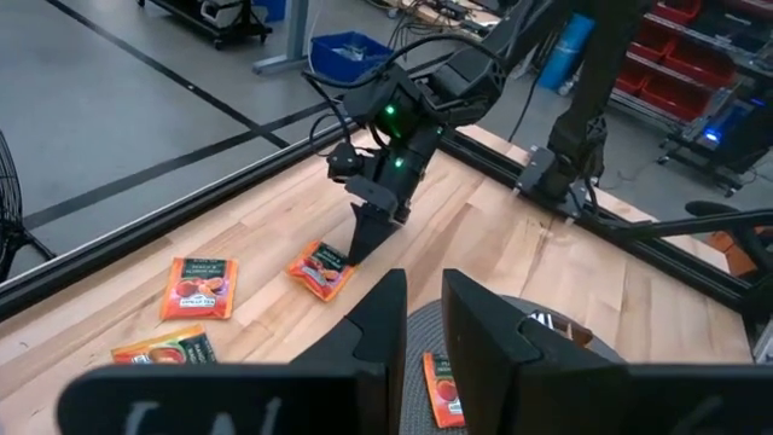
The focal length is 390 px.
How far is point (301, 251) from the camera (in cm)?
48.9
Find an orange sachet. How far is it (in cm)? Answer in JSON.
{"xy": [202, 278], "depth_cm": 41.6}
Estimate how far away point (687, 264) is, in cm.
68.2
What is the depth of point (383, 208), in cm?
41.2
